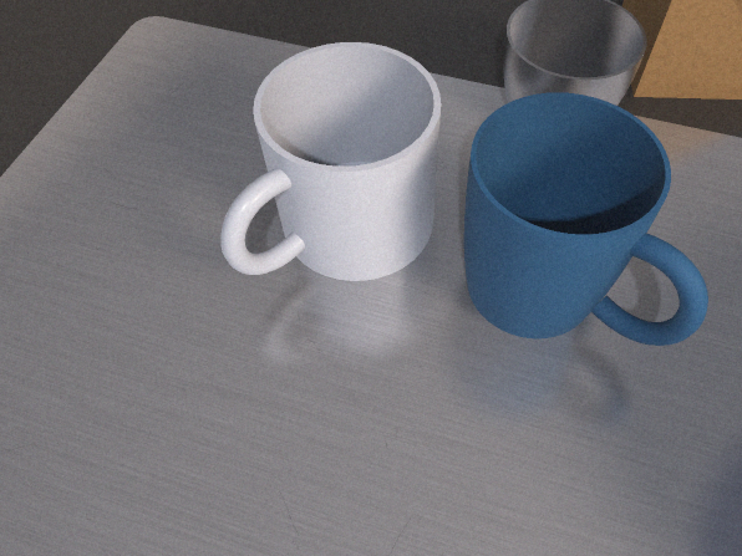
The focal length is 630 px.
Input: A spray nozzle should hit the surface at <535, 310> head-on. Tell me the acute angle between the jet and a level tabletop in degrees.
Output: 5°
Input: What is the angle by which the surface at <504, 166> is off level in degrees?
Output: 87°
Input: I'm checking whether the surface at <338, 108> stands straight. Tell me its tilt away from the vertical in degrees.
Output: 0°
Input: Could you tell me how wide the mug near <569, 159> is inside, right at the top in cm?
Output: 7.1 centimeters
